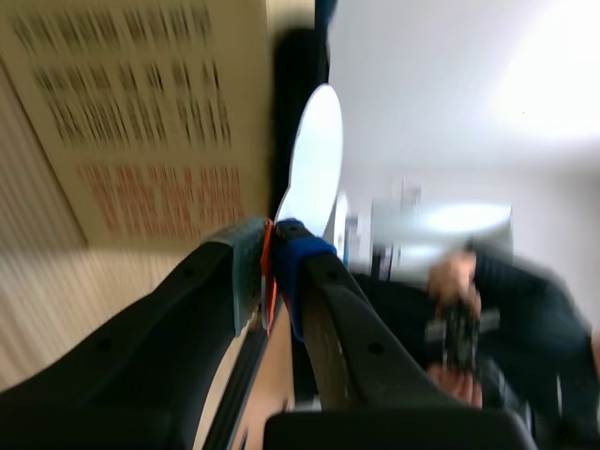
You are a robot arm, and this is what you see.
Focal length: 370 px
[request] How far would I have to move to get from the surface at (x=200, y=94) to the surface at (x=277, y=91) in a straight line? Reply in plain English.
[reply] It's about 0.026 metres.
[request] How far does the camera sit from the surface at (x=200, y=94)? Reply in plain English.
[reply] Estimated at 0.123 metres.
[request] How long would a straight line from the surface at (x=396, y=83) to the surface at (x=245, y=25) be? Reply in plain English.
[reply] Straight line: 1.546 metres.
[request] I'm trying to figure out how much farther back the surface at (x=396, y=83) is than the surface at (x=277, y=91). Any idea? Reply in plain English.
[reply] Around 1.392 metres, I think.
[request] Camera distance of the surface at (x=245, y=25)? Reply in plain English.
[reply] 0.108 metres, roughly.
[request] Checking: how far is the surface at (x=200, y=69) from my camera right now? Reply in plain English.
[reply] It's roughly 0.118 metres from the lens.
[request] What's the depth of the surface at (x=346, y=191) in this frame? Reply in plain English.
[reply] It's roughly 2.445 metres from the lens.
